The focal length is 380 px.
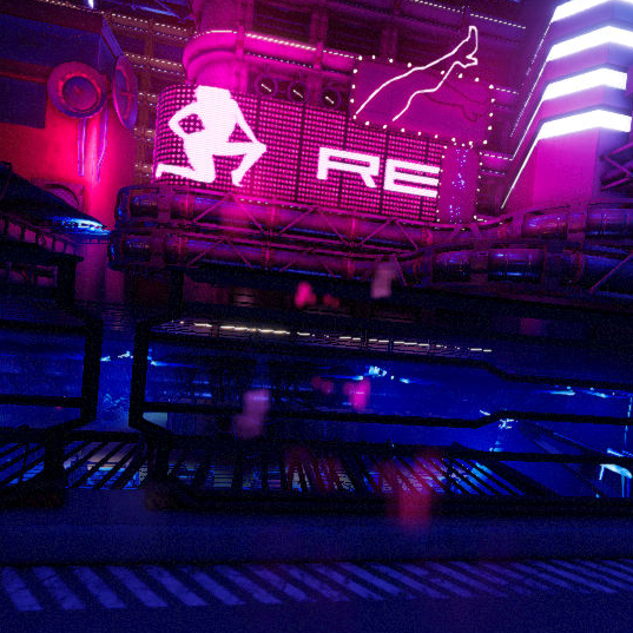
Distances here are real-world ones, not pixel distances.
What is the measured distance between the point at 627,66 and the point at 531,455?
31856 mm

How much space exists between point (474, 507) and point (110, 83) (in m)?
39.5

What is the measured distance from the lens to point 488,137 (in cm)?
2664

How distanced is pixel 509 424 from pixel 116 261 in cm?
2396

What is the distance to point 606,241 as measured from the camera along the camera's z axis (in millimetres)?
17696

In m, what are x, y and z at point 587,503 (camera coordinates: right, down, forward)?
(1.70, 1.18, 2.24)

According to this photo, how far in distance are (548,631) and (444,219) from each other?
89.3ft

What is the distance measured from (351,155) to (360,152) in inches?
23.2

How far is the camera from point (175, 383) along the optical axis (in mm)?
15141

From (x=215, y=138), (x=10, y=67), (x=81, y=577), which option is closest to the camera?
(x=81, y=577)

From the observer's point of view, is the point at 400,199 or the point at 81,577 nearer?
the point at 81,577

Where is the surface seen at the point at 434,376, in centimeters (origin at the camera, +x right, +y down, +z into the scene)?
(450, 233, 1414)

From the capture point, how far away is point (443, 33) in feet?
91.5

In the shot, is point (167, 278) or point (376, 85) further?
point (167, 278)

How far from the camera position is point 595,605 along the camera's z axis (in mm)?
1625

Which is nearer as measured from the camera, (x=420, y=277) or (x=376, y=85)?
(x=420, y=277)

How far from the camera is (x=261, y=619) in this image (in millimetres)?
1413

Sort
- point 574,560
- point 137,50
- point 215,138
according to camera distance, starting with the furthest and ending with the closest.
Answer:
point 137,50 > point 215,138 > point 574,560

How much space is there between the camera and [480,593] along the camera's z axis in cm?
165

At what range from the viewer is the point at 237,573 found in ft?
5.48

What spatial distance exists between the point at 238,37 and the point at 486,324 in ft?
84.7

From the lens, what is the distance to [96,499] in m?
1.96

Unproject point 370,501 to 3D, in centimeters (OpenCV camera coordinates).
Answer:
(31, 105, 206)
